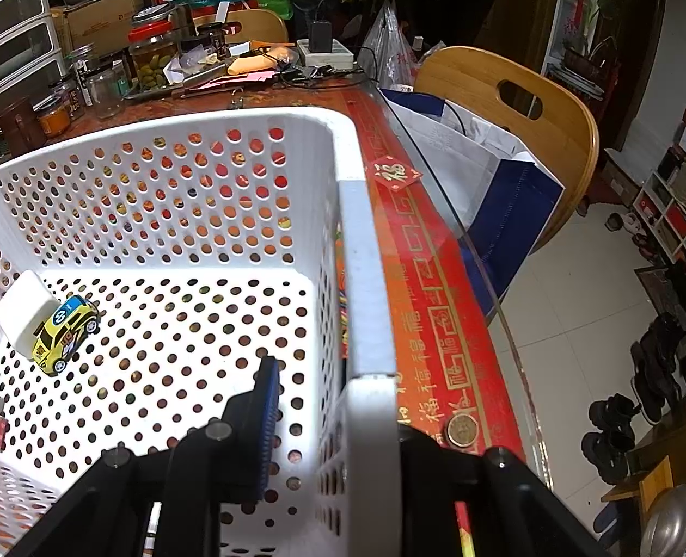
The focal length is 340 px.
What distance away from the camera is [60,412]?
0.469 ft

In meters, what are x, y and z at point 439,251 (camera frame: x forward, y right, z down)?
(0.276, 0.082, -0.023)

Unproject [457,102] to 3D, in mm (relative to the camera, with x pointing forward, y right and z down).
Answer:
(555, 228, -336)

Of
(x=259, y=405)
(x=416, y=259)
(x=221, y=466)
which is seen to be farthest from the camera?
(x=416, y=259)

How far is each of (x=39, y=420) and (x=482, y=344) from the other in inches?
12.37

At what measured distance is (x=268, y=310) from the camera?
199 mm

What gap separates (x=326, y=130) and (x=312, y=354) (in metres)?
0.118

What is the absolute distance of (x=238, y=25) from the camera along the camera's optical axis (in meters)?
0.727

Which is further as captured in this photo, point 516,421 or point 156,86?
point 156,86

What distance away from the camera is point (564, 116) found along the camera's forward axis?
375mm

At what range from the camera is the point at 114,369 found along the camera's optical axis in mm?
156

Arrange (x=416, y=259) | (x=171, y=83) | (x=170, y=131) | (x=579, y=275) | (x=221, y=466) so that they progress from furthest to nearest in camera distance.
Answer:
(x=579, y=275) → (x=171, y=83) → (x=416, y=259) → (x=170, y=131) → (x=221, y=466)

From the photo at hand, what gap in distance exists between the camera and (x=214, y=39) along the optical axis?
47.9 centimetres

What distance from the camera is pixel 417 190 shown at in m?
0.325

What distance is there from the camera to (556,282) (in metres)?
1.306

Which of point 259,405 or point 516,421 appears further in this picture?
point 516,421

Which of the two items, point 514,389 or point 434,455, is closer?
point 434,455

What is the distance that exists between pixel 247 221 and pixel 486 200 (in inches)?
16.00

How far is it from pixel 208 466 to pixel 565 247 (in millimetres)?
1847

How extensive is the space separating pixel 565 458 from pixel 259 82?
4.459 ft

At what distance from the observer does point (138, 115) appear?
1.451ft

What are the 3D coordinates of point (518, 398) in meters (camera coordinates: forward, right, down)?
(0.199, 0.123, 0.082)

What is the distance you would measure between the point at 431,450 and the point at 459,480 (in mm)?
11
